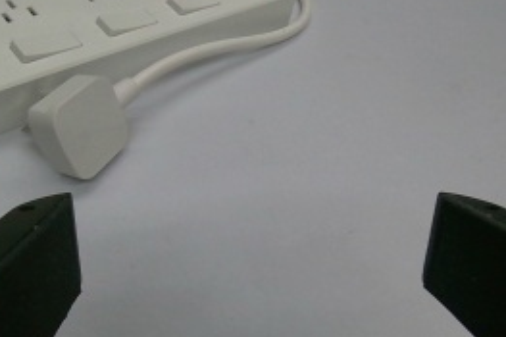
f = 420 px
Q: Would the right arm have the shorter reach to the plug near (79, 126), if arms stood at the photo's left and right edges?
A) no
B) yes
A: A
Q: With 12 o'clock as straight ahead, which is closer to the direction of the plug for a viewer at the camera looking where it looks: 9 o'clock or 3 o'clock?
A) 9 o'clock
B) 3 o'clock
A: A
